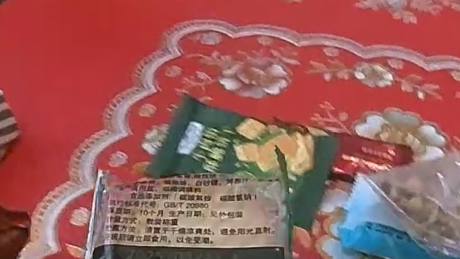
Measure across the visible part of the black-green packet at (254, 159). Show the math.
Real size ≈ 9.4 cm
Edge pixels: (168, 129), (325, 184)
Size in the image = √((325 - 168)² + (184 - 129)²) = 166 px
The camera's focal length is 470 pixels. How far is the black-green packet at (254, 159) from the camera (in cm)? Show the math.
Distance from the camera = focal length × real size / size in the image = 470 × 9.4 / 166 = 26.6 cm
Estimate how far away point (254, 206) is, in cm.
12.4
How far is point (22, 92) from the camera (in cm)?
34.2
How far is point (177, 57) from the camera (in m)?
0.346
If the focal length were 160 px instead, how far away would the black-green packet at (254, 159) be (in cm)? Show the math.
Distance from the camera = focal length × real size / size in the image = 160 × 9.4 / 166 = 9.1 cm
